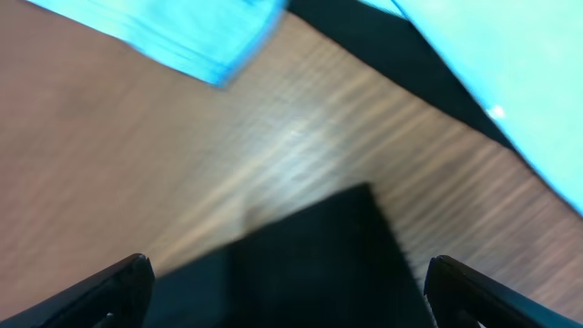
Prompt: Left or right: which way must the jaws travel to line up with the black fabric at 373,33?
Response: right

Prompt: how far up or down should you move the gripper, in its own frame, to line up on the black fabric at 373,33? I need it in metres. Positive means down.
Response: -0.069

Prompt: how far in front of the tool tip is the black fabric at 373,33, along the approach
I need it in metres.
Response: 0.097

